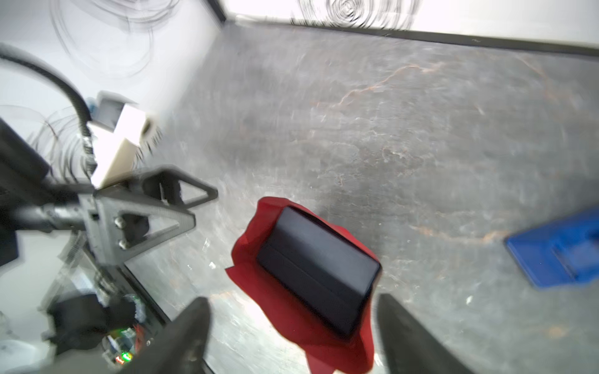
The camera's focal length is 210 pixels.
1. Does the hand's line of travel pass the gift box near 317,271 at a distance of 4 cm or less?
no
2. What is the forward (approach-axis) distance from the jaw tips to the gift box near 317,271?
0.108 m
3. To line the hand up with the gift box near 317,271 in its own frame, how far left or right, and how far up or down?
0.025 m right, then 0.097 m down
